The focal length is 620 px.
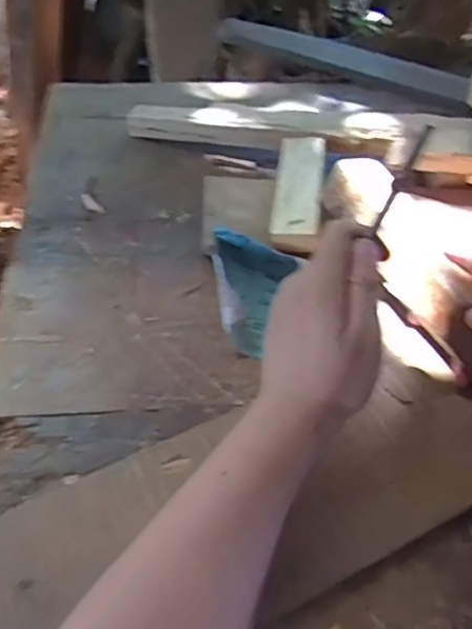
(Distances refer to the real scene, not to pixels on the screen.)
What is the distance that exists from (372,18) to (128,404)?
198.8 centimetres

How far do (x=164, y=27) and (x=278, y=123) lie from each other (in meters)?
0.416

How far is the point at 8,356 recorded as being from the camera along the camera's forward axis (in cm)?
47.0

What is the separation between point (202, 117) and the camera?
616 mm

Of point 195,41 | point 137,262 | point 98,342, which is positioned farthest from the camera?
point 195,41

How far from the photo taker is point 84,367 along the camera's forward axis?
18.55 inches

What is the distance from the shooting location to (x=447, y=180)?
1.864 feet

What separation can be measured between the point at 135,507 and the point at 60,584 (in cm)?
6.0

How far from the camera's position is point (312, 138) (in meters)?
0.579

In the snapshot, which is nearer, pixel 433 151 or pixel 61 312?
pixel 61 312

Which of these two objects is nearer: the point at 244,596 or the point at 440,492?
the point at 244,596

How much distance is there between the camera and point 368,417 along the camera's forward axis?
432 mm

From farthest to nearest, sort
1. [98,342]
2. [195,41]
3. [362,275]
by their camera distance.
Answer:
[195,41]
[98,342]
[362,275]

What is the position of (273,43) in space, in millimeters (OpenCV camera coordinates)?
(45, -334, 751)

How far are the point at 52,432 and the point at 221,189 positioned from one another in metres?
0.275

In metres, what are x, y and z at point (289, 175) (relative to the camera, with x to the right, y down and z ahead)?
(0.047, -0.126, 0.555)

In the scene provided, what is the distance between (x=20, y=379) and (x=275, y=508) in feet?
0.727

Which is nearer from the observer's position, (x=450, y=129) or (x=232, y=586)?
(x=232, y=586)

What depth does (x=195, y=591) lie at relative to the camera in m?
0.319

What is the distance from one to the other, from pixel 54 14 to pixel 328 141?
0.925 metres

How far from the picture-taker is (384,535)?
1.282 ft

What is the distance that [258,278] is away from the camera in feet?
1.714

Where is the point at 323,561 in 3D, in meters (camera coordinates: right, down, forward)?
(0.053, 0.149, 0.383)
